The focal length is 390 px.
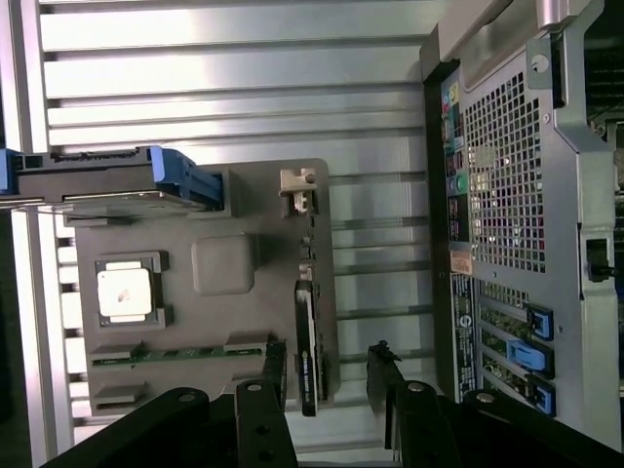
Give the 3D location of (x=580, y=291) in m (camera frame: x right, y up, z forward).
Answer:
(0.123, -0.024, 0.174)

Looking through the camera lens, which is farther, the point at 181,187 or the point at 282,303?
the point at 282,303

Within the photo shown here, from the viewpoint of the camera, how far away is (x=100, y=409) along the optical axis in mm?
306

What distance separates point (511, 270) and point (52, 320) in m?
0.365

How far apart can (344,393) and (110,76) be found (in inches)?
13.60

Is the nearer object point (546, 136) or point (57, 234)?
point (546, 136)

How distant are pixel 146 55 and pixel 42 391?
30.7cm

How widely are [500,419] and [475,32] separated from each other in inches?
9.19

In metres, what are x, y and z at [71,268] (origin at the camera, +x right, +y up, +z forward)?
(-0.208, -0.026, 0.330)

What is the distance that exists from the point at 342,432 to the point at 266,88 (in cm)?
31.2

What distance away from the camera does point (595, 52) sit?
31.7cm

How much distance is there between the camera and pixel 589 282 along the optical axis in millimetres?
173

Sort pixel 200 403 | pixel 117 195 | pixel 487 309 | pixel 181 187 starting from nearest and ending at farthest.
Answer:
pixel 200 403
pixel 117 195
pixel 181 187
pixel 487 309

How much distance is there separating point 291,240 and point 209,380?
13.9 centimetres

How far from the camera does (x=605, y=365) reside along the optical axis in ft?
0.569

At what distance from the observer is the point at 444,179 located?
1.046ft

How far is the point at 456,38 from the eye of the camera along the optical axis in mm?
251

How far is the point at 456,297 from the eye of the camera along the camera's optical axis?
32.4 cm

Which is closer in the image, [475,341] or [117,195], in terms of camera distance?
[117,195]

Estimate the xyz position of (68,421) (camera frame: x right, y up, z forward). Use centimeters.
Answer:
(-21.4, -16.2, 33.4)

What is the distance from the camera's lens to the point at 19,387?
34.0cm

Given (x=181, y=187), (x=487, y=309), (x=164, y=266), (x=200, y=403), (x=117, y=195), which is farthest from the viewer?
(x=164, y=266)

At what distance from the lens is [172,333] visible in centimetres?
32.7
